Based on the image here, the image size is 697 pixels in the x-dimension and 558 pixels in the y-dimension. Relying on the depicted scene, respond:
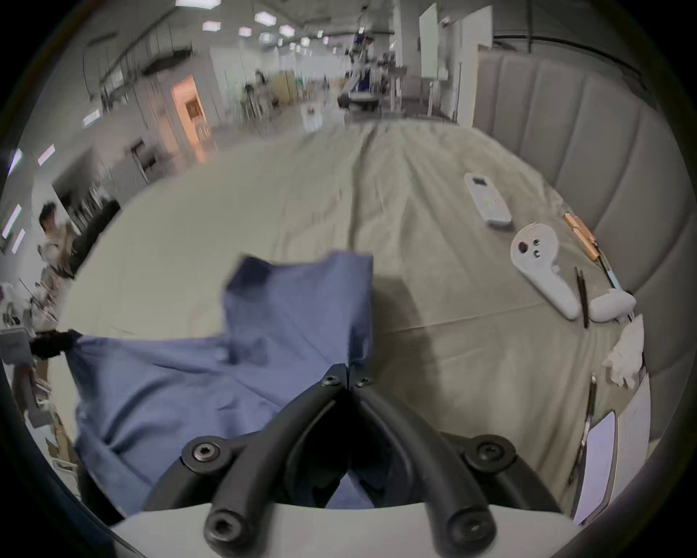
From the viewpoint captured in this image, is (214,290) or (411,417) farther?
(214,290)

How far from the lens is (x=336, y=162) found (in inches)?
16.69

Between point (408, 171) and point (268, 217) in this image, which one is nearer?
point (268, 217)

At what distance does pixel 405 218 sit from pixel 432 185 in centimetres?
11.3

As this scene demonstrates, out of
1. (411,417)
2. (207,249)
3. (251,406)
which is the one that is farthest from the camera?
(207,249)

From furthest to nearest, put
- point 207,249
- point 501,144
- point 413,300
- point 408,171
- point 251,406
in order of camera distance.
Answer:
point 501,144, point 408,171, point 207,249, point 413,300, point 251,406

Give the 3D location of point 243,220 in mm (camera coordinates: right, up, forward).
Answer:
(-194, 108, 338)

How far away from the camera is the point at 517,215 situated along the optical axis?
0.263 m

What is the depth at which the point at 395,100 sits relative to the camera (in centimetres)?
300.4

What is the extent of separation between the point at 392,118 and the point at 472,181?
3199mm

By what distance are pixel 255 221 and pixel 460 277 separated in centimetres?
32.9

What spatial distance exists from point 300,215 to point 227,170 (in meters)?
0.480

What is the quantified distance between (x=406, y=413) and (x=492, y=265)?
0.233 m

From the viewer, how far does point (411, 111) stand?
9.199 feet

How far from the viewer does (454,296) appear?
0.205 m

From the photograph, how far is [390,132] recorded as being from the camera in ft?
1.765

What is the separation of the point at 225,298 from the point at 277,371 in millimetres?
95

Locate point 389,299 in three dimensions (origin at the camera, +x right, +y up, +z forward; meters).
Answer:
(0.043, -0.021, 0.215)

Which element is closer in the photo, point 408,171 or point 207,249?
point 207,249

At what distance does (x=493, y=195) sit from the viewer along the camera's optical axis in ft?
0.932

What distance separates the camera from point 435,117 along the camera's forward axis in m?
2.495

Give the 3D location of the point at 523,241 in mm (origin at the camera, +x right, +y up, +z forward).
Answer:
(224, 48, 199)

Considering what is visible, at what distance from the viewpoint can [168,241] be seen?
0.357m
